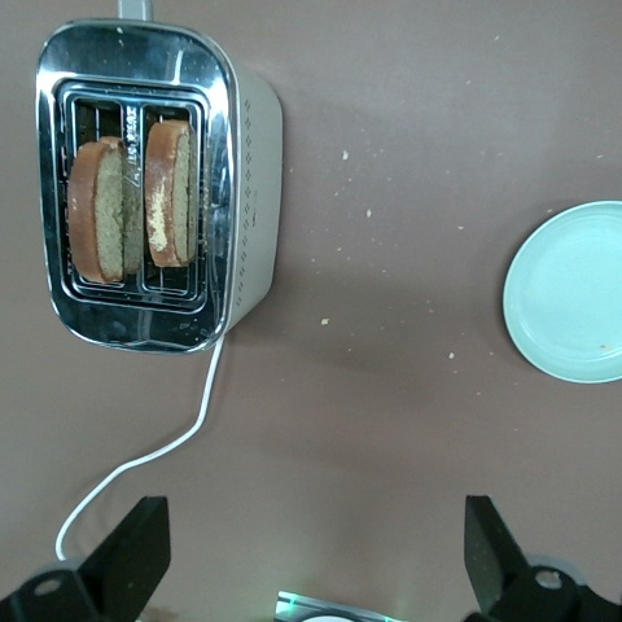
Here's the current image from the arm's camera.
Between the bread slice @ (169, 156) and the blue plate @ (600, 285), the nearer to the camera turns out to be the bread slice.
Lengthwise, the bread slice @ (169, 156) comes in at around 0.10 metres.
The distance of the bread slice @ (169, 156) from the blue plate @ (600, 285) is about 0.45 metres.
